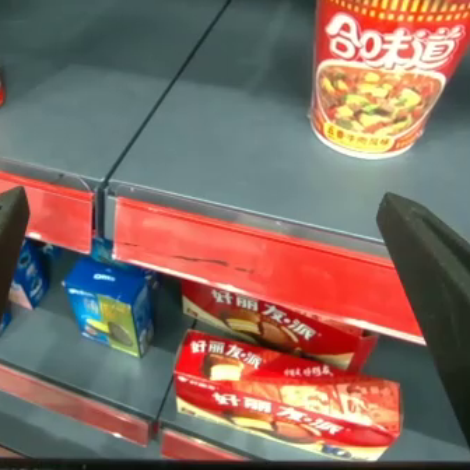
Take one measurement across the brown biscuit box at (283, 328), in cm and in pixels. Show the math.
Physical span ≈ 26.2 cm
Edges: (184, 299), (368, 353)
Span in the image = √((368 - 184)² + (353 - 299)²) = 192 px
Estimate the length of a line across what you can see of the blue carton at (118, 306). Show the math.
Physical span ≈ 12.9 cm
Edges: (65, 288), (151, 318)
Span in the image = √((151 - 65)² + (318 - 288)²) = 91 px
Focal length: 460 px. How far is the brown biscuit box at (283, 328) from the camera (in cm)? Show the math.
Distance from the camera = focal length × physical span / span in the image = 460 × 26.2 / 192 = 62.8 cm
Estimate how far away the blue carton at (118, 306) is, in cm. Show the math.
Distance from the camera = focal length × physical span / span in the image = 460 × 12.9 / 91 = 65.2 cm
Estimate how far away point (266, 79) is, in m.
0.36
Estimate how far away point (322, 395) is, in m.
0.51
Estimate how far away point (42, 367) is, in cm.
68.3
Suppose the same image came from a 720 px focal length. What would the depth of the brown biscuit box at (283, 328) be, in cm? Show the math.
Distance from the camera = focal length × physical span / span in the image = 720 × 26.2 / 192 = 98.2 cm
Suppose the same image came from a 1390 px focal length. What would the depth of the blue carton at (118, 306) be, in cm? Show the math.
Distance from the camera = focal length × physical span / span in the image = 1390 × 12.9 / 91 = 197.0 cm
